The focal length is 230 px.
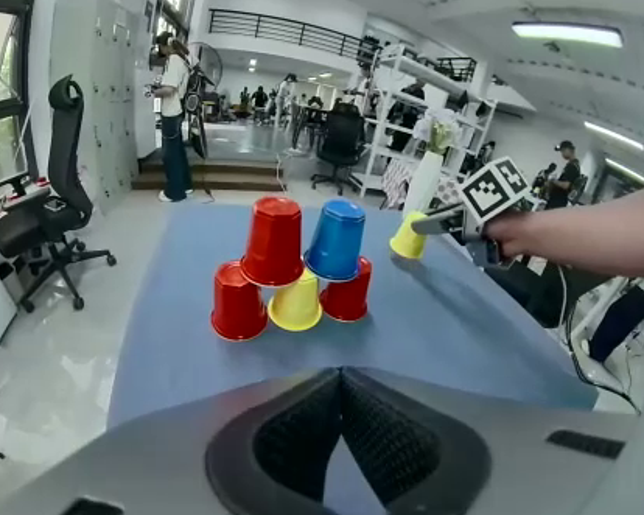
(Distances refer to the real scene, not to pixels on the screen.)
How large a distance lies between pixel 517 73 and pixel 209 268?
5.603 metres

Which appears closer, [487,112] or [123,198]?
[123,198]

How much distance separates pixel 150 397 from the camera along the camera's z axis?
0.629ft

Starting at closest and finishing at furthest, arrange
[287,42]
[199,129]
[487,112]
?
[199,129] → [487,112] → [287,42]

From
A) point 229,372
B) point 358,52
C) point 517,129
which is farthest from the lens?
point 358,52

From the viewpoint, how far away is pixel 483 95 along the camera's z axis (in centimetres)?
308.5

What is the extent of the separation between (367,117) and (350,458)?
3767 mm

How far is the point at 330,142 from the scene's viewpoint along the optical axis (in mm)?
3036

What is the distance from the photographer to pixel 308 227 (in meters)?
0.540

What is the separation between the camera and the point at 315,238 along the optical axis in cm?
27.6

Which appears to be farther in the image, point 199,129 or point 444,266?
point 199,129

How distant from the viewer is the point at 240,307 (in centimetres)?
25.7

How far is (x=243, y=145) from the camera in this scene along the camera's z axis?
3.552m

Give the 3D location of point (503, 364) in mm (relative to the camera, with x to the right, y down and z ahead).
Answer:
(280, 170, 288)

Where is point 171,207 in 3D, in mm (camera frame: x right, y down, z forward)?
(-1420, -465, 2012)

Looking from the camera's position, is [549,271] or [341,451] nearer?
[341,451]

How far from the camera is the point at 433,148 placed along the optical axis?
0.550 m

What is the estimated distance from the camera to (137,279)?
1266 mm

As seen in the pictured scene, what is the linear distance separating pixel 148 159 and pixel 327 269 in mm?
3212

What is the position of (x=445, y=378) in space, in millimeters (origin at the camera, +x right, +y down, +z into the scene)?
(162, 162, 266)

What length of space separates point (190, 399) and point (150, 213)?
2248 millimetres

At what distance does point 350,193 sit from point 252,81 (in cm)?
526.8

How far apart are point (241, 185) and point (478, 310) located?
266.5 cm
